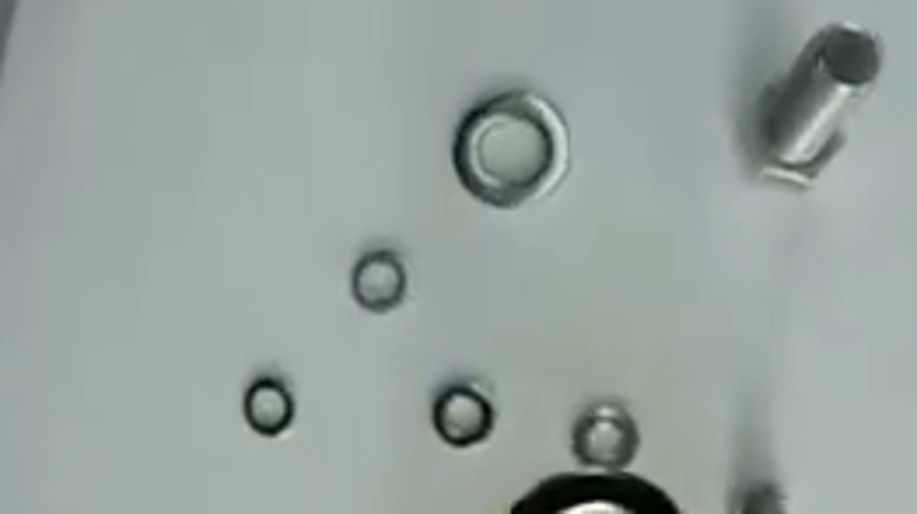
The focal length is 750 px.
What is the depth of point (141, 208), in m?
0.232
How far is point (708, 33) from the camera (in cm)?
23.1
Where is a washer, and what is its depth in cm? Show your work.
Position in the image: (512, 141)
Endpoints: (512, 92), (512, 208)
Apparent span = 208 - 92 = 116 px
Actual span ≈ 3.7 cm
Distance = focal length × actual span / apparent span = 750 × 3.7 / 116 = 23.9 cm
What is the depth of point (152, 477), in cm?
21.5
